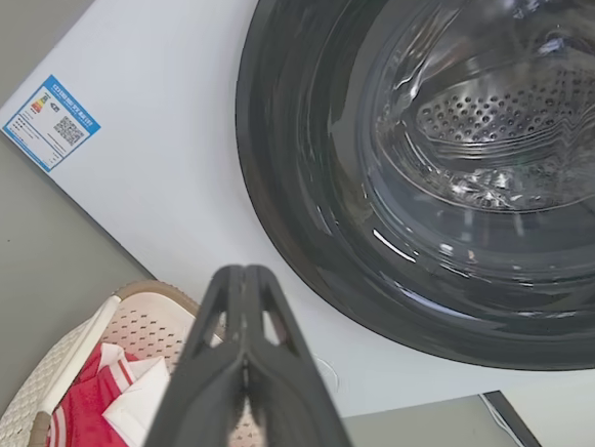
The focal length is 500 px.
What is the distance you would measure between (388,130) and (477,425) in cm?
106.7

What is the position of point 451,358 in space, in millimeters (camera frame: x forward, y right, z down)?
(564, 165, 145)

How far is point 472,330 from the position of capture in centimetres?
54.1

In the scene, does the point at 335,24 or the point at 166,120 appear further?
the point at 166,120

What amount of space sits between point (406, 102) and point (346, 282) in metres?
0.196

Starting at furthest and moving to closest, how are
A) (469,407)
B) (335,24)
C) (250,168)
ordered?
1. (469,407)
2. (250,168)
3. (335,24)

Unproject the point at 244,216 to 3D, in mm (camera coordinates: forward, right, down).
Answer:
(545, -58, -8)

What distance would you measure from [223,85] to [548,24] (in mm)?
274

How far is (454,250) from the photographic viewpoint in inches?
20.71

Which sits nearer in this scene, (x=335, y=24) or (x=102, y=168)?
(x=335, y=24)

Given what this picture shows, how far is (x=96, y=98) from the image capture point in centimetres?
48.3

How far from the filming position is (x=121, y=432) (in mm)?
436

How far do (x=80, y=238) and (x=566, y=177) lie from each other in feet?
1.751

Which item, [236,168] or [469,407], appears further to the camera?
[469,407]

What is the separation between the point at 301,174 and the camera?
0.477 metres

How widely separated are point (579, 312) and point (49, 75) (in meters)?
0.565

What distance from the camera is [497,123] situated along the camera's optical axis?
0.475 meters

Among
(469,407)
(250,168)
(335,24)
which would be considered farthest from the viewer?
(469,407)

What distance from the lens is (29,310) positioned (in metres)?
0.511

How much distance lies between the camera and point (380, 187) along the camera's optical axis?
501 mm

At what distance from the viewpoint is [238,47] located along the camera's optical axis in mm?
425

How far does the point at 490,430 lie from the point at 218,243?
108.5cm

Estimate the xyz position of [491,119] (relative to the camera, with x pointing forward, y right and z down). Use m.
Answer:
(0.473, 0.177, -0.096)
